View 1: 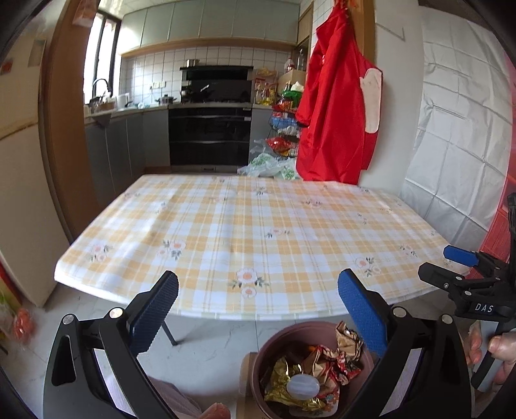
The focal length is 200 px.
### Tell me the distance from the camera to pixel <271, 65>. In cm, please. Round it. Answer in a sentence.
I'd say 204 cm.

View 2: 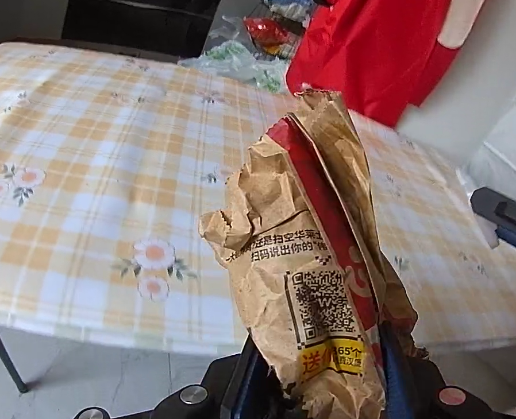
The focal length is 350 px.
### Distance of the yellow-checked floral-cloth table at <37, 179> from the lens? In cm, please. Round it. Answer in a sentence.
The depth is 32 cm.

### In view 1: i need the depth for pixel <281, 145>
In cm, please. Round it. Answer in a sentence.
It's roughly 157 cm from the lens.

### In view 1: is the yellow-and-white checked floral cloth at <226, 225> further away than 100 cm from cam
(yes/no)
no

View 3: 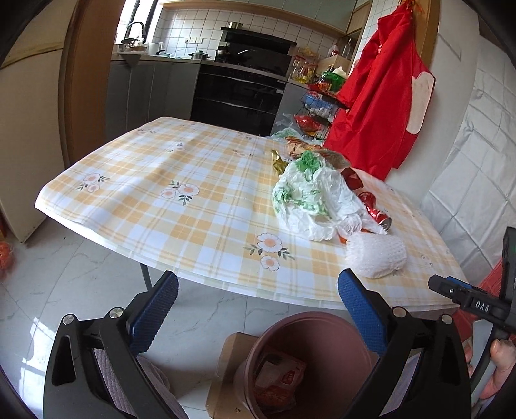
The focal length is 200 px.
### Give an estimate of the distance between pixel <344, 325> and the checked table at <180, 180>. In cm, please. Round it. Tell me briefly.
Approximately 43 cm.

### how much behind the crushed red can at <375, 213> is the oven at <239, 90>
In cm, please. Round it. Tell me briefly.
Close to 136 cm.

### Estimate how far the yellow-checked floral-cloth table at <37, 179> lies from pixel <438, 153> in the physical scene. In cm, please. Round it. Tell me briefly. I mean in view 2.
About 91 cm, straight-line.

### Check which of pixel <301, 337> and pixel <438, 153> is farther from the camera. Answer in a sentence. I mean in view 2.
Pixel <438, 153>, it's more distant.

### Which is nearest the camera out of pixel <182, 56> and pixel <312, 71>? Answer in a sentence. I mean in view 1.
Pixel <312, 71> is closer to the camera.

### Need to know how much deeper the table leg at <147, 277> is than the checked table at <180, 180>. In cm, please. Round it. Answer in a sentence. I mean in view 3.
The table leg at <147, 277> sits 11 cm further back.

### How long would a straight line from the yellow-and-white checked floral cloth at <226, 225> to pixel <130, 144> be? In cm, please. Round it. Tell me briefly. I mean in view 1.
About 178 cm.

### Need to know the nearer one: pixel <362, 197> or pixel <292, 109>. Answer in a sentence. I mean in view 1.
Pixel <362, 197> sits closer.

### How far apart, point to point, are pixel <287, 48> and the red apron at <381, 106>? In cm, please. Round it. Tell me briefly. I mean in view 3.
About 196 cm apart.

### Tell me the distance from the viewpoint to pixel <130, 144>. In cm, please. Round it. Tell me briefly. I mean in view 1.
Depth: 161 cm.

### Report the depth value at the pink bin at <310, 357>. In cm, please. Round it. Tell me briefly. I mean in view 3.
39 cm or so.

